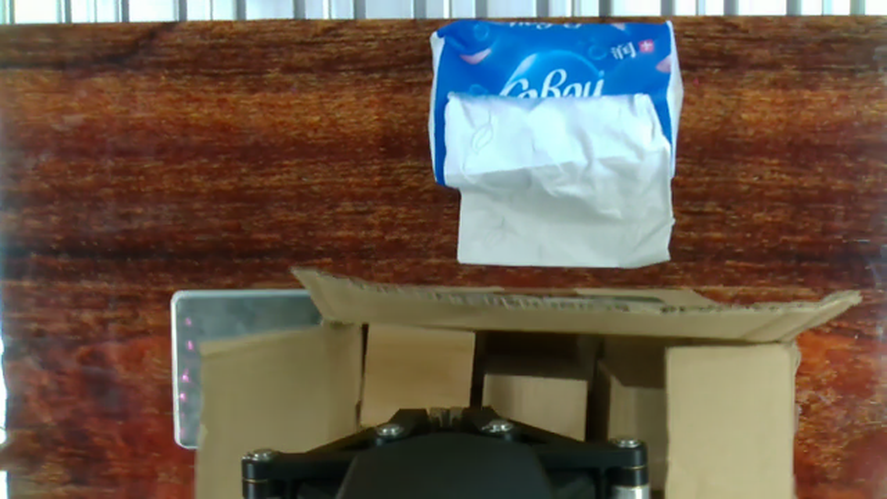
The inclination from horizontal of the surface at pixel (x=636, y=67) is 15 degrees.
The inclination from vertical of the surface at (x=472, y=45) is 68 degrees.
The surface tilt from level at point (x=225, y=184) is 0 degrees.
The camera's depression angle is 86 degrees.
